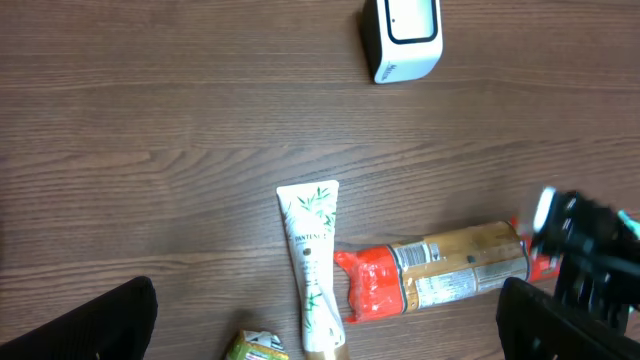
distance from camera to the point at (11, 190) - 0.349m
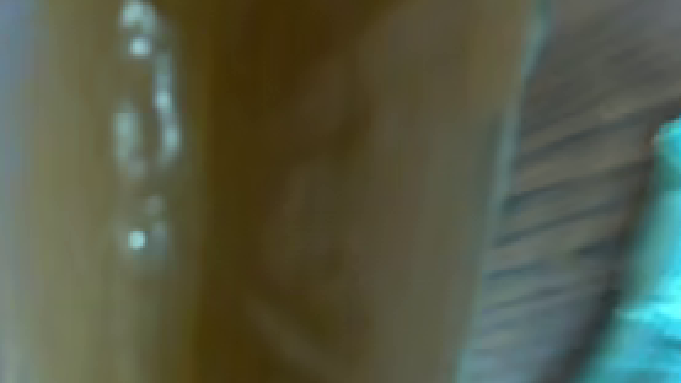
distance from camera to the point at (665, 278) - 0.200m
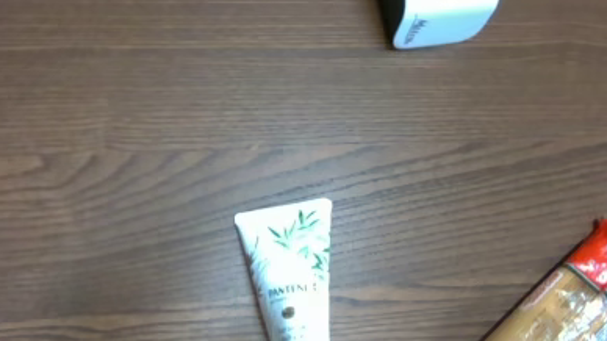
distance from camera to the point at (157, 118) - 0.413m
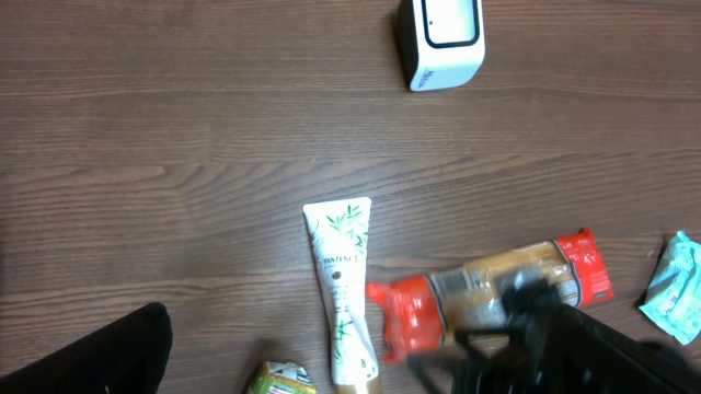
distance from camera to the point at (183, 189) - 0.384m
